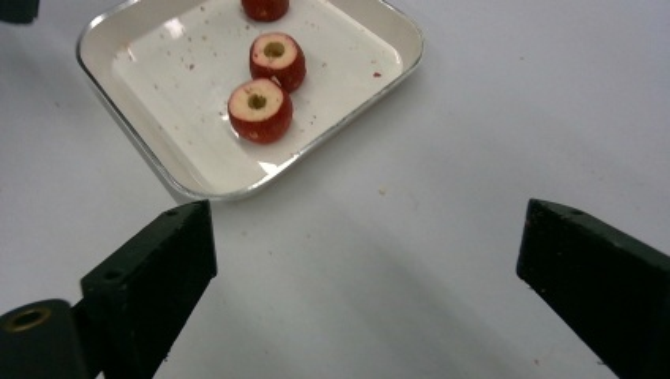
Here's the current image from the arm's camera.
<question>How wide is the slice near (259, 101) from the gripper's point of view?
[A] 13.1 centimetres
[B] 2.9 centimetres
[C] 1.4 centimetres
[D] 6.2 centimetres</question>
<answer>B</answer>
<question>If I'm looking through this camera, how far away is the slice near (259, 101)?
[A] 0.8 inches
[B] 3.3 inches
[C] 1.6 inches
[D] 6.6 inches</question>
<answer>D</answer>
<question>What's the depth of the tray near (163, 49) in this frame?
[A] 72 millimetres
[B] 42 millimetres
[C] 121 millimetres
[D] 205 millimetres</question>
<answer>D</answer>
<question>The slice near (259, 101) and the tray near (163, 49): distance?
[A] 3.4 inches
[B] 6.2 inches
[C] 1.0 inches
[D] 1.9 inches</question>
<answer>A</answer>
